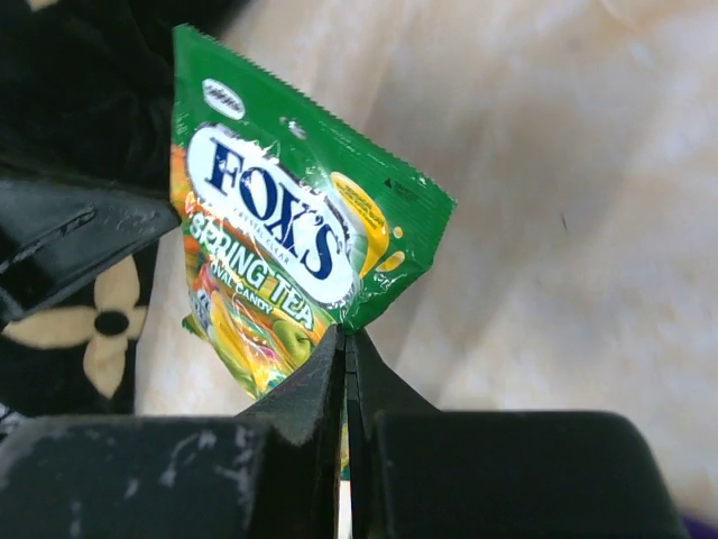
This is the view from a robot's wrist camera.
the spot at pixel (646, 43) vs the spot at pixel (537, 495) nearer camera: The spot at pixel (537, 495)
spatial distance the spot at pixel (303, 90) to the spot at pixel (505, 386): 23 centimetres
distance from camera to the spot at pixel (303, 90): 30 centimetres
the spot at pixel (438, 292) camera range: 25 centimetres
